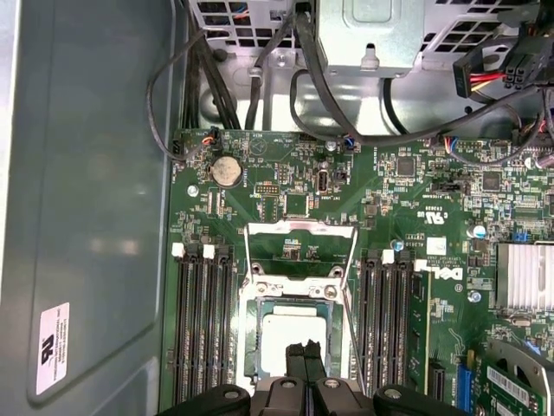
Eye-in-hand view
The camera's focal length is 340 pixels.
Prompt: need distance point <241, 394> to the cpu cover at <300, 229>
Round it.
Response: roughly 0.15 metres

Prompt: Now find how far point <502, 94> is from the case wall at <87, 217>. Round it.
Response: The distance is about 0.28 metres.

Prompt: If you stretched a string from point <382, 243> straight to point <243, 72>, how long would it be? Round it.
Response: Approximately 0.16 metres.

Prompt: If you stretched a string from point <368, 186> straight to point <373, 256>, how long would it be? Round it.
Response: Roughly 0.05 metres in a straight line.

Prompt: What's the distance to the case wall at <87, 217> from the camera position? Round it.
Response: Maybe 0.15 metres.

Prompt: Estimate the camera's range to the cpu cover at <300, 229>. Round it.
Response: Roughly 0.24 metres from the viewpoint.

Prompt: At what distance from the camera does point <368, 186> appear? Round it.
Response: Roughly 0.24 metres.

